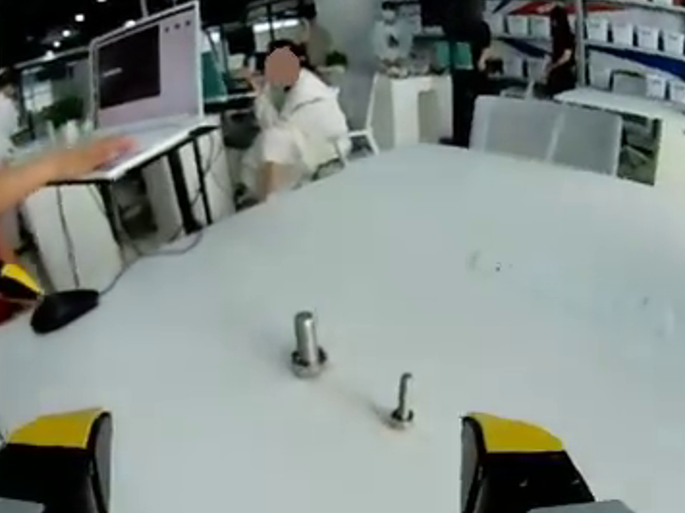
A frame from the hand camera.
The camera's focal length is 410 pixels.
Prompt: What's the z-distance of the surface at column 410, row 323 from the camera? Round it.
Response: 46 cm

Prompt: Not the pixel distance, the real one: how far is the surface at column 410, row 323 from the surface at column 124, row 431? Round it.
Response: 32 cm

Prompt: Tell me which of the surface at column 184, row 431 and the surface at column 531, row 43 is more distant from the lens.
Response: the surface at column 531, row 43

